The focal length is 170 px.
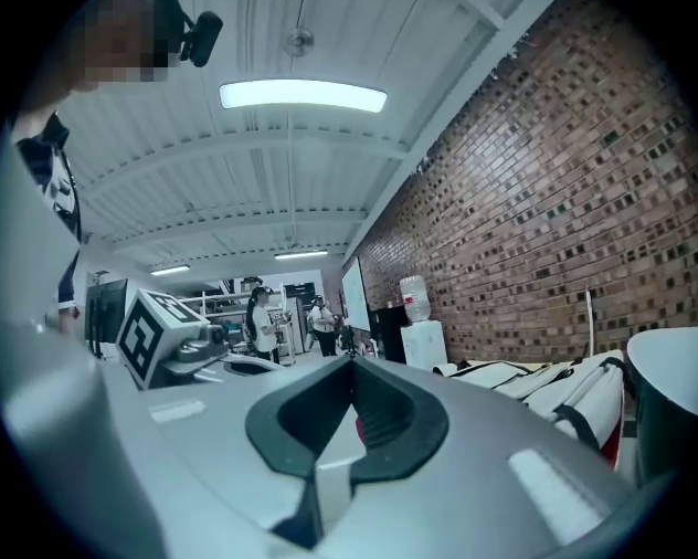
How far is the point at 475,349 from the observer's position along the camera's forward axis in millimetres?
1142

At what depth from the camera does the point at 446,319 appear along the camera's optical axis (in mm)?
1450

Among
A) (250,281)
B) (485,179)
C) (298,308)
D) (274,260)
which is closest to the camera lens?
(485,179)

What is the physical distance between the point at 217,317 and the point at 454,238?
4.82 m

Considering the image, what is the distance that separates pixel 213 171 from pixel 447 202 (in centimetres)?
262.9

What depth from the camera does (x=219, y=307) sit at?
361.8cm

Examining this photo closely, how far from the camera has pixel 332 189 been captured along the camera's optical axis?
2370 millimetres

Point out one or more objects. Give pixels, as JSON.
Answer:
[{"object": "backpack", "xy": [549, 383]}]

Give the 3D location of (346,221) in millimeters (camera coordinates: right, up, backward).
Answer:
(-54, 1080, -2992)

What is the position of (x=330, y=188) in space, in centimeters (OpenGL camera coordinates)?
(-28.4, 138.9, -233.7)

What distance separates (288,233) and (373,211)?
1891 mm

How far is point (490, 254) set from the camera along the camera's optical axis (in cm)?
96.9

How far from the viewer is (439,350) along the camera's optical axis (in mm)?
1320

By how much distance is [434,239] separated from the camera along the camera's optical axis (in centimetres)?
149.6

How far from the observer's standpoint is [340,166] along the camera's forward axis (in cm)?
194.6

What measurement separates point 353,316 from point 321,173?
6.833ft

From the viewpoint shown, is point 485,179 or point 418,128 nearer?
point 485,179

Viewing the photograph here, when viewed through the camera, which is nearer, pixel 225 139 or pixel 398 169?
pixel 225 139
